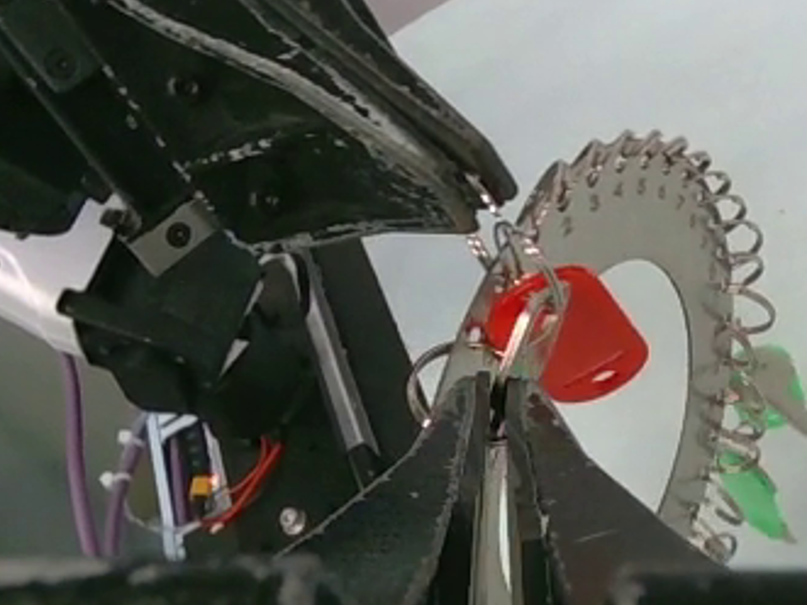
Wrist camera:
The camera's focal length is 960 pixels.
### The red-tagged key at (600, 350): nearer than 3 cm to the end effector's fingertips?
No.

